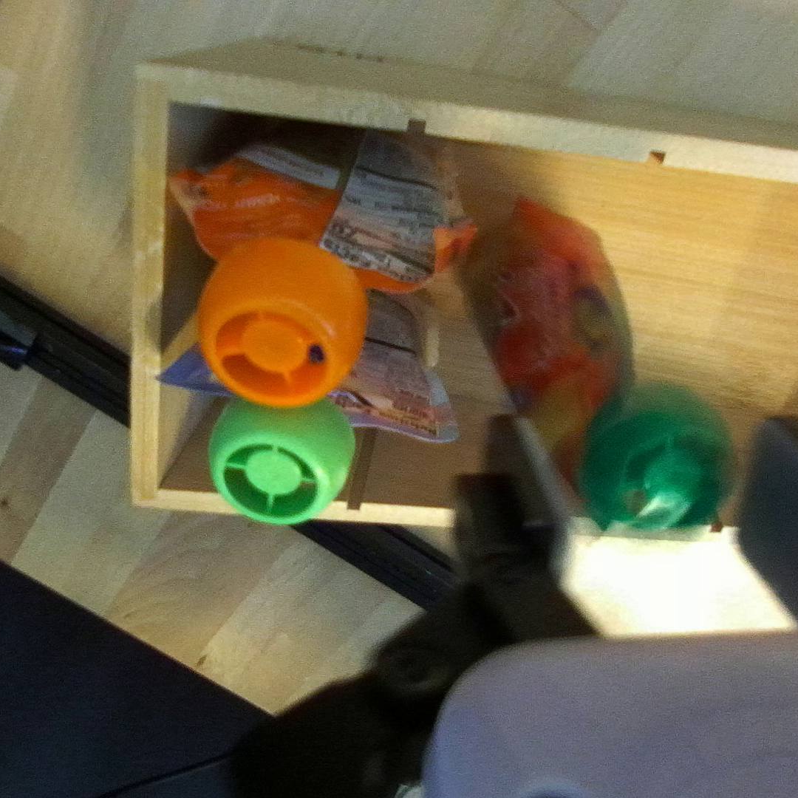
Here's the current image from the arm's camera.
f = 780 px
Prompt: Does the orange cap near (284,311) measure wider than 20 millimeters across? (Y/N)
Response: Y.

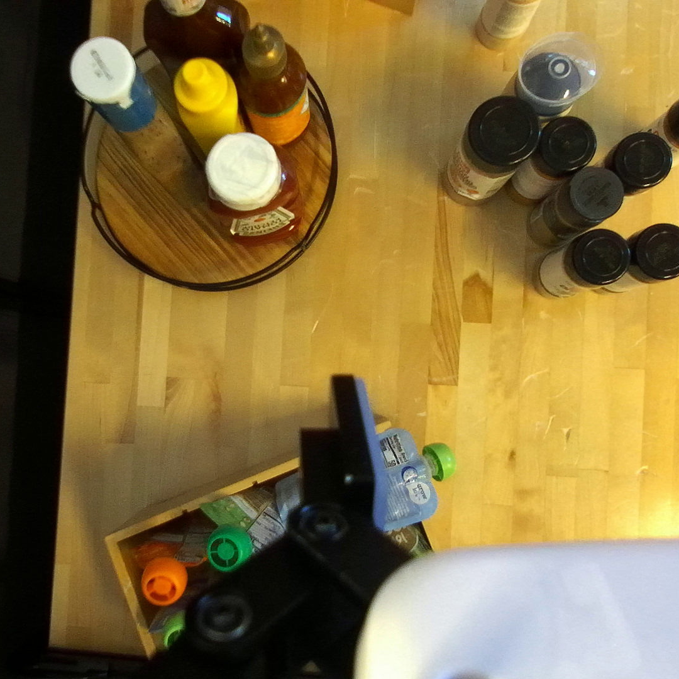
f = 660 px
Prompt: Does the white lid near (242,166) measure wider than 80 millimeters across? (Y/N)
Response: N.

